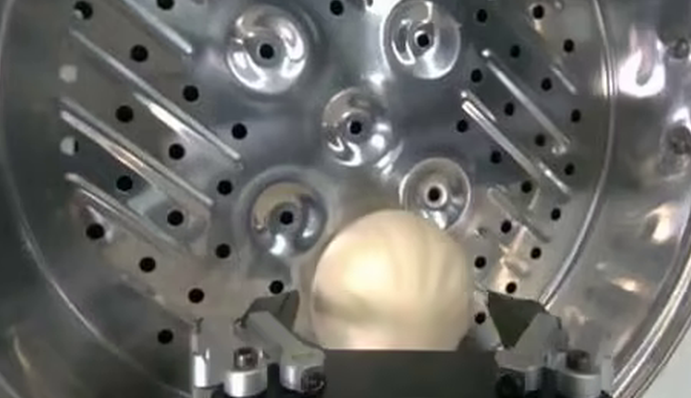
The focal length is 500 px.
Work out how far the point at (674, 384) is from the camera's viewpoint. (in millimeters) ~496mm
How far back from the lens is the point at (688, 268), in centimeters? ~20.1cm
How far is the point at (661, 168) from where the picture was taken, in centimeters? ~22.6cm
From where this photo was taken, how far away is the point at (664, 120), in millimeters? ~225mm
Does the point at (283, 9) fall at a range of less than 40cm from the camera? Yes
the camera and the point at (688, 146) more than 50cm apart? No
